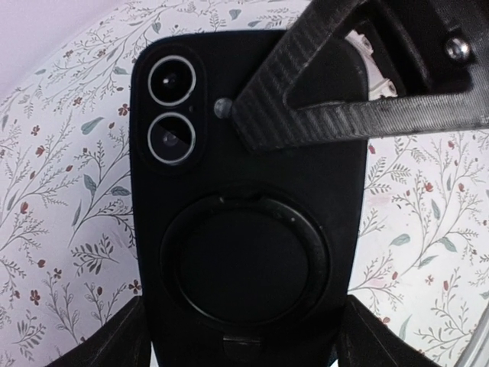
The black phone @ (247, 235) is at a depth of 0.079 metres.
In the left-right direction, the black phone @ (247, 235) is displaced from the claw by 0.001 metres to the right.
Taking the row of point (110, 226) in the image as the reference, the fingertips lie below it.
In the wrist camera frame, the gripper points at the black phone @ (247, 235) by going up.
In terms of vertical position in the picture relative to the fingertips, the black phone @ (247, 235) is further up.
